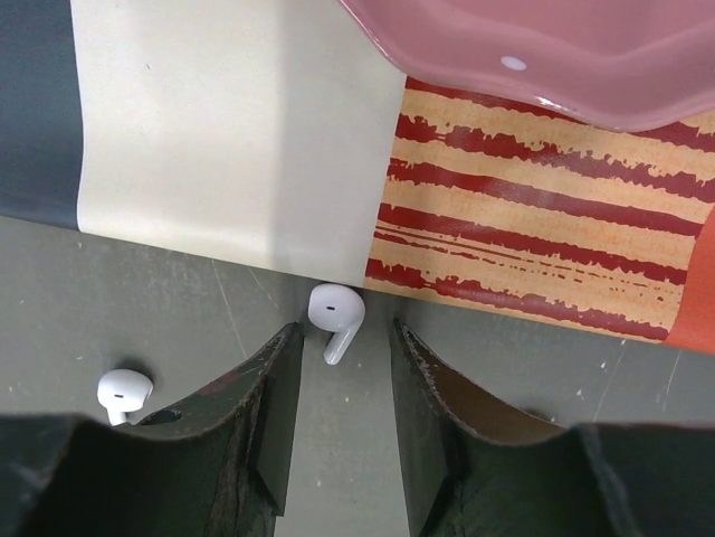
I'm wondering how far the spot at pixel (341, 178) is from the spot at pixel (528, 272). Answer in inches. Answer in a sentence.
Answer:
The straight-line distance between the spot at pixel (528, 272) and the spot at pixel (341, 178) is 2.4 inches.
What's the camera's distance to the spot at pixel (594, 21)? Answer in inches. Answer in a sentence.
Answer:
The picture puts the spot at pixel (594, 21) at a depth of 3.9 inches.
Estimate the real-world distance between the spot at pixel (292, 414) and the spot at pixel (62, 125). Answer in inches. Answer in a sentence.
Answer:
Measured in 3D, the distance from the spot at pixel (292, 414) to the spot at pixel (62, 125) is 4.3 inches.
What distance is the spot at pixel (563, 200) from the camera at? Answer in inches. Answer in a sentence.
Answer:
The distance from the camera to the spot at pixel (563, 200) is 4.8 inches.
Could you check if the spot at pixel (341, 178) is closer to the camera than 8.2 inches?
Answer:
Yes.
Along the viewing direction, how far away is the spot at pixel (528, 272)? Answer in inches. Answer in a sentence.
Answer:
Relative to the camera, the spot at pixel (528, 272) sits at a depth of 5.1 inches.
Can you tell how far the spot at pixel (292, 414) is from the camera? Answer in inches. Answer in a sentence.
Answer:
Along the camera's viewing axis, the spot at pixel (292, 414) is 4.9 inches out.
